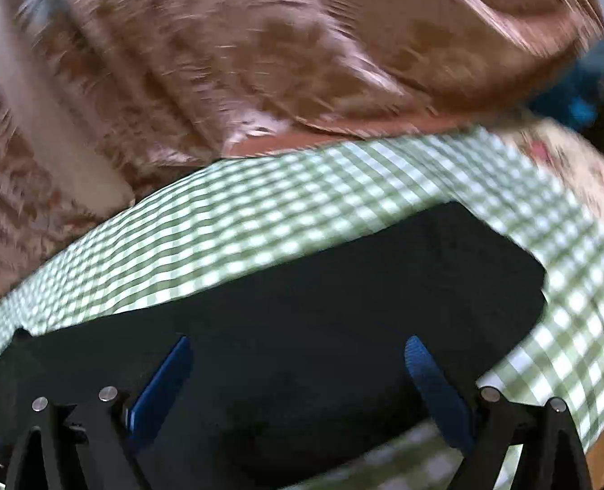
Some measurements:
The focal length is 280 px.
### Give me the range from the camera to pixel (470, 93).
32.0 cm from the camera.

### What is the distance between pixel (152, 235) and pixel (233, 276), measured point to point?
That's roughly 17.3 cm.

### From the camera's point of view, which is nearer: pixel (498, 96) or pixel (384, 285)?
Pixel (384, 285) sits closer.

### quick q: pixel (269, 316) under 15 cm from the cam?
nope

### How far is pixel (384, 285) from pixel (269, 316)?
Somewhere around 9.3 cm.

### Which is more close to camera, pixel (152, 235) or pixel (216, 381)?
It looks like pixel (216, 381) is nearer.

### Pixel (233, 276) is less than 50 cm from camera, true?
yep

### how far is pixel (216, 381) from pixel (498, 96) in real life
51.9 cm or so.

